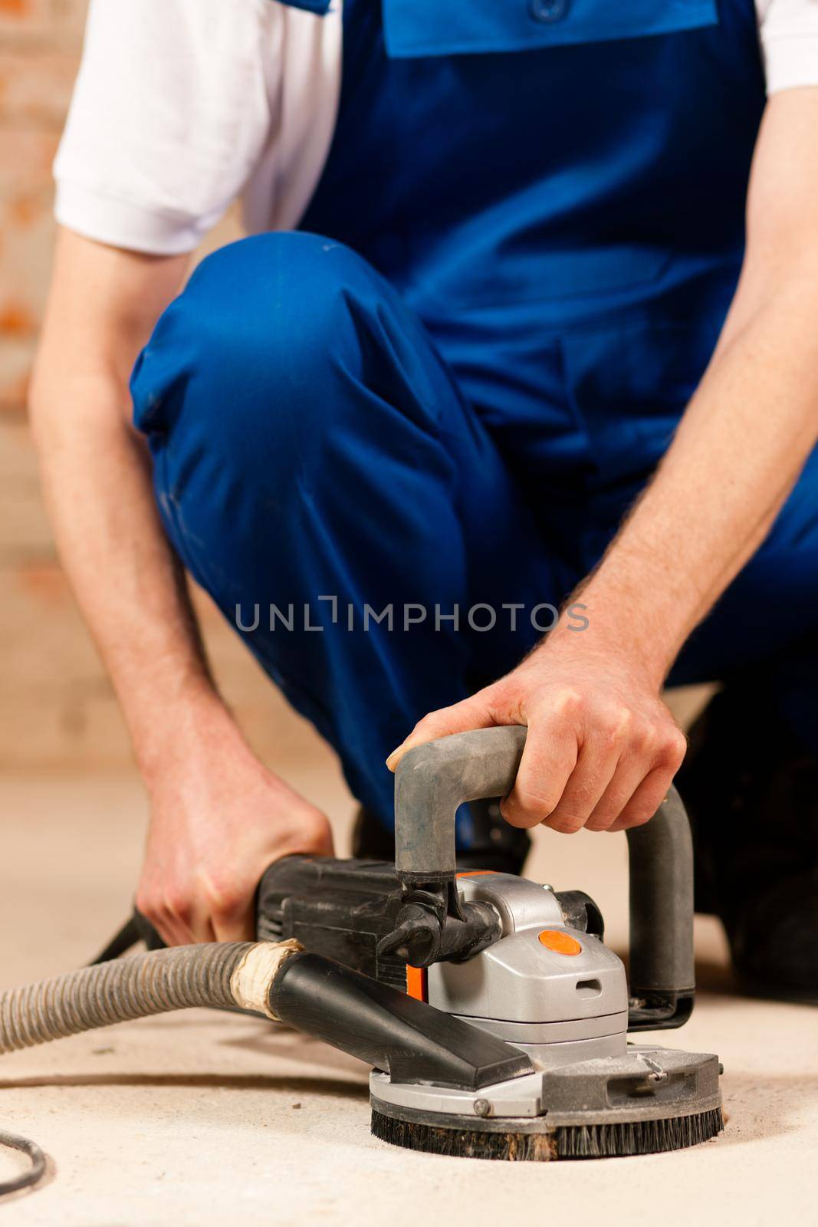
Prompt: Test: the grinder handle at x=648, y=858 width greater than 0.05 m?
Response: Yes.

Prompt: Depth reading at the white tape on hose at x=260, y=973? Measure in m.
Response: 0.983 m.

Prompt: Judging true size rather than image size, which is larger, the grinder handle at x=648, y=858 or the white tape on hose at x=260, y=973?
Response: The grinder handle.

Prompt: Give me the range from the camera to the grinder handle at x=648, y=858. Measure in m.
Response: 0.999 m.

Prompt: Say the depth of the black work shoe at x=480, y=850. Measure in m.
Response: 1.299 m.

